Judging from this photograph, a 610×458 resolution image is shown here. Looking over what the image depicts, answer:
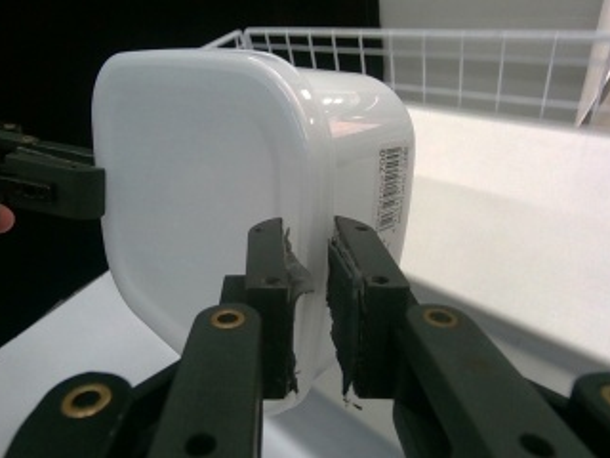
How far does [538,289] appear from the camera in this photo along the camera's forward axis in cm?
17.3

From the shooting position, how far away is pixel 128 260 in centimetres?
20.2

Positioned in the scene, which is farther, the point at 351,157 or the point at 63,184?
the point at 63,184

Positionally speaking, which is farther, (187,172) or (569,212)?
(569,212)

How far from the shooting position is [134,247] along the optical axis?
19.6 cm

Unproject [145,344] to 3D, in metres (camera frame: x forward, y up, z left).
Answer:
(0.437, -0.125, 0.173)

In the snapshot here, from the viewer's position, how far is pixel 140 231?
191mm

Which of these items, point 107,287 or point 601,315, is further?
point 107,287

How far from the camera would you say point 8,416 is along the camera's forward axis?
0.394 metres

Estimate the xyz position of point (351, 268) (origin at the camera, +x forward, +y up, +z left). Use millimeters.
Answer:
(87, -8, -9)

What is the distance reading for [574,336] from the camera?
156 millimetres

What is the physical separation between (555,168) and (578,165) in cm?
1.1

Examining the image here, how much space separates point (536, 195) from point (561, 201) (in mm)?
11

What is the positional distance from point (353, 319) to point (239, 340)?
2.7 cm

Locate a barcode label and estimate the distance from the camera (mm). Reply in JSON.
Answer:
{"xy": [393, 187], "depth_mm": 164}

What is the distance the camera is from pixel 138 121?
0.171 meters

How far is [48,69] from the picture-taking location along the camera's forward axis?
0.787 meters

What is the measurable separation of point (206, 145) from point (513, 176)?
0.169 meters
